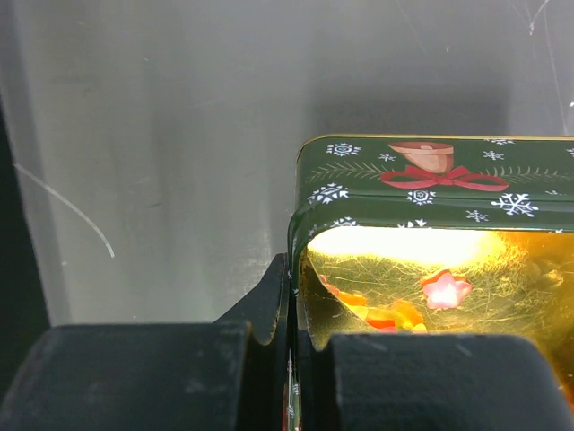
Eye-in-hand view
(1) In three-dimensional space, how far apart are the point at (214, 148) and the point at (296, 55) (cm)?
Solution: 6.5 centimeters or so.
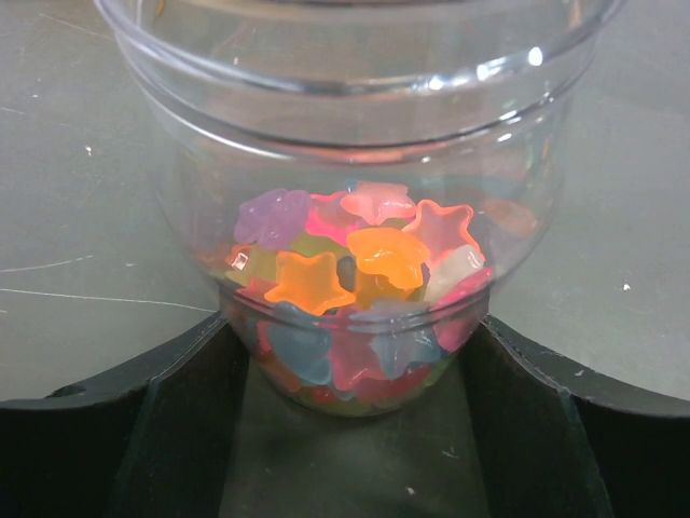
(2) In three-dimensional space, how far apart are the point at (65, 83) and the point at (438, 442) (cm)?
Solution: 24.9 centimeters or so.
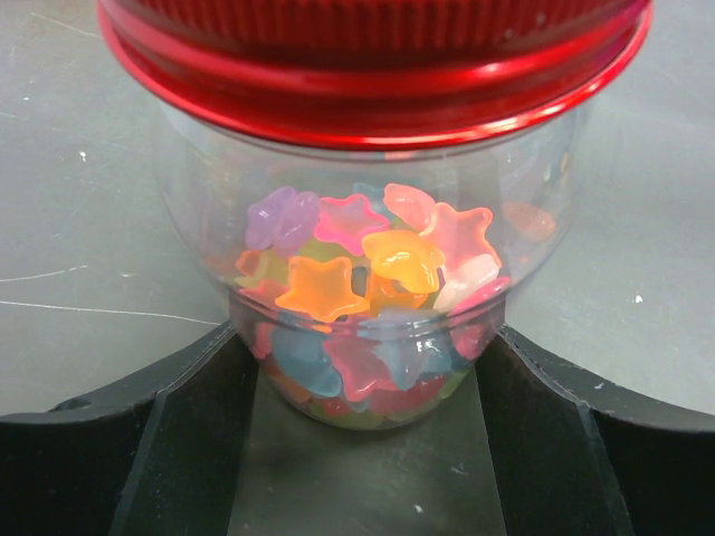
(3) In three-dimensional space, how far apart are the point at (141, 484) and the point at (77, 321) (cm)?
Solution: 10.6 centimeters or so.
